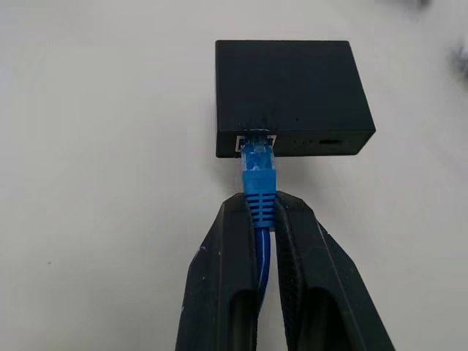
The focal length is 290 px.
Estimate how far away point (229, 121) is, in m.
0.10
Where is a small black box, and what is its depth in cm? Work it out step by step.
Position in the image: (295, 91)
Endpoints: (216, 98), (365, 97)
Size in the image = √((365 − 216)² + (98 − 97)²) = 149 px
Actual size ≈ 5.4 cm
Depth = focal length × actual size ÷ size in the image = 290 × 5.4 ÷ 149 = 10.5 cm
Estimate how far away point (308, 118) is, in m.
0.10
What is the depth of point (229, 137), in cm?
9.8
